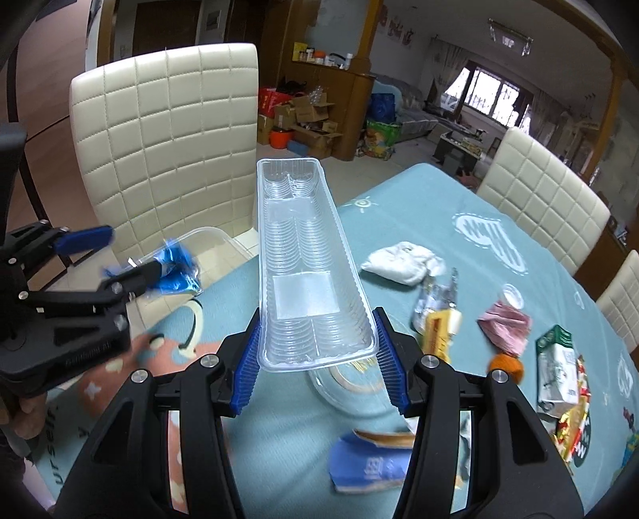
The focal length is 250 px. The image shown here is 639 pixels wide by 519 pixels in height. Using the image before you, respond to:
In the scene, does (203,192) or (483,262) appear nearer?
(483,262)

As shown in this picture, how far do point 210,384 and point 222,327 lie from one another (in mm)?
114

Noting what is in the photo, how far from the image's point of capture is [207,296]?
0.189m

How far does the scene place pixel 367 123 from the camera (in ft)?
7.208

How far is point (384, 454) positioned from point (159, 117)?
54.4 cm

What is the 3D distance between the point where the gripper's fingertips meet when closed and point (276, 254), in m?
0.054

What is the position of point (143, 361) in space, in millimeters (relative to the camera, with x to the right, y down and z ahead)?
(-129, 77, 135)

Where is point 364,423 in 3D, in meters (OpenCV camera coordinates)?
(0.032, 0.115, 0.139)

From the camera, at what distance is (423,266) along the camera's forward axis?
0.740 ft

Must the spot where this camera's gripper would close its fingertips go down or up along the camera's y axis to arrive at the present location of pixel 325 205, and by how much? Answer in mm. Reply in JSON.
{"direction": "up", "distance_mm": 74}

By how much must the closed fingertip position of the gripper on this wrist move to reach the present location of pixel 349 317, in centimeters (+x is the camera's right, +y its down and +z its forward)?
(1.5, -0.4, 0.1)

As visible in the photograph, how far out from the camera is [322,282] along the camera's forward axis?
145mm

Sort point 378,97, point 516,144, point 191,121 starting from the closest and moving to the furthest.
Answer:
point 191,121 < point 516,144 < point 378,97

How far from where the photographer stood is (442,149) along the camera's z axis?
2.648 meters

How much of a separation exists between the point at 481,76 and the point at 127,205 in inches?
242.72

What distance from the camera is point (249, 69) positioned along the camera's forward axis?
0.379 meters

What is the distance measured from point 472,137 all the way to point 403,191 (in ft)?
13.668

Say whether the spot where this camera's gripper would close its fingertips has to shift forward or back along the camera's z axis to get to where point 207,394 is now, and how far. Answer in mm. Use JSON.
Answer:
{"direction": "back", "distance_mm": 71}

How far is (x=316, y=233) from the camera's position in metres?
0.172

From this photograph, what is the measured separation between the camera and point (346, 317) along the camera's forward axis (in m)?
0.130

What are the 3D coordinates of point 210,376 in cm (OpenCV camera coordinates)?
(-3.5, 3.8, 6.6)

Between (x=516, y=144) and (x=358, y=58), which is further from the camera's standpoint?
(x=358, y=58)

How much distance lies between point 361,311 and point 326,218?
78mm

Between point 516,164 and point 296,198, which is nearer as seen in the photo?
point 296,198

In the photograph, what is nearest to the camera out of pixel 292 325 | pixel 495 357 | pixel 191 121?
pixel 292 325

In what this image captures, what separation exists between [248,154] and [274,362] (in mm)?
511

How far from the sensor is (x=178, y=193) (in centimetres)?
44.7
